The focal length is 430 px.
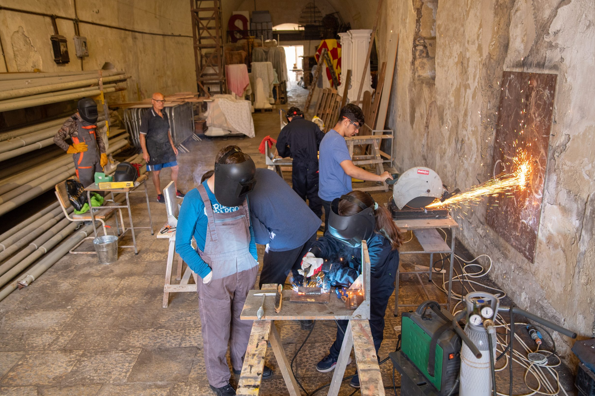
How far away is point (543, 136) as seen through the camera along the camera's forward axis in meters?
3.40

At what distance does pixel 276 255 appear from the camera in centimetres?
328

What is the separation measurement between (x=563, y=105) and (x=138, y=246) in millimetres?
4877

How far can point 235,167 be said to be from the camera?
2.38 metres

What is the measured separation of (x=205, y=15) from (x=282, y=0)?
26.4ft

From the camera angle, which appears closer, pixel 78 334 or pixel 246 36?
pixel 78 334

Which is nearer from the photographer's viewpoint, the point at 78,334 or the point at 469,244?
the point at 78,334

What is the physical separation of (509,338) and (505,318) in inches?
9.5

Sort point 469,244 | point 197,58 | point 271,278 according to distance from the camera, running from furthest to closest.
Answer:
point 197,58, point 469,244, point 271,278

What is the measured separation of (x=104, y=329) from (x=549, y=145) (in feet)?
13.3

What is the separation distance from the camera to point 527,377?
3.08 metres

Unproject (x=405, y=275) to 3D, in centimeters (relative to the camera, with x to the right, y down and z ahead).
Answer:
(118, 84, 467)

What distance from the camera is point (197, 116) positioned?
41.3 feet

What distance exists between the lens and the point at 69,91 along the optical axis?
735 centimetres

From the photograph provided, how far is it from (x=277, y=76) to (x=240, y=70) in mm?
3878

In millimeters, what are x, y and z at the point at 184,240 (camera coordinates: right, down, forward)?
(-694, 262, 2651)

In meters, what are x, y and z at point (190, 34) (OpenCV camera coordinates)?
(-4.41, -6.78, 17.77)

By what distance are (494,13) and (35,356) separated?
520 centimetres

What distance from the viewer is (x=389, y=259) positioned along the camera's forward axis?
2800mm

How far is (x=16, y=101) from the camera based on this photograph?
5.77m

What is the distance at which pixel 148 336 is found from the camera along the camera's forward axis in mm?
3751

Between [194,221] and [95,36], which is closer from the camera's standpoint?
[194,221]

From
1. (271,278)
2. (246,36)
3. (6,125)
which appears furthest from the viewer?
(246,36)
